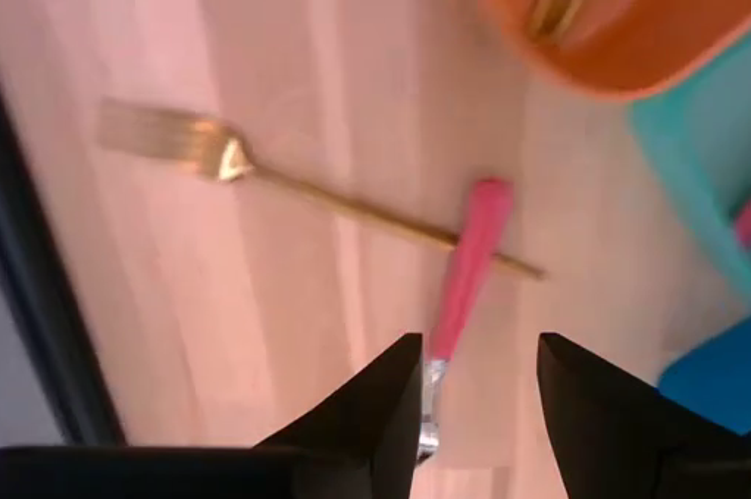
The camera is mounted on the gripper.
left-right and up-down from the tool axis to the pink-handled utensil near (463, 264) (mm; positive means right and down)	4, 22
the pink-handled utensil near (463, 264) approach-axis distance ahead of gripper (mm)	123
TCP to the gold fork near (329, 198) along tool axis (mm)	132
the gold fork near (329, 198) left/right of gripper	left
